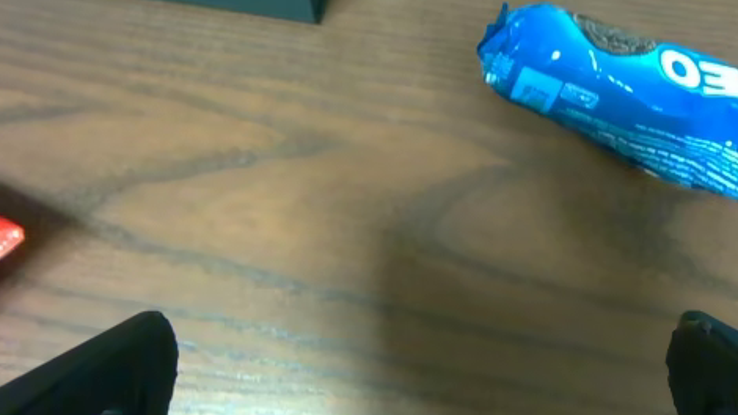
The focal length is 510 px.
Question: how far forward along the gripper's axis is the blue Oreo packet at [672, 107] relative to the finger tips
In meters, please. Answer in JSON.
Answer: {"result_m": 0.113}

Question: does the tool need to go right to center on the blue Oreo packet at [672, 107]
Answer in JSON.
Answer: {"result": true}

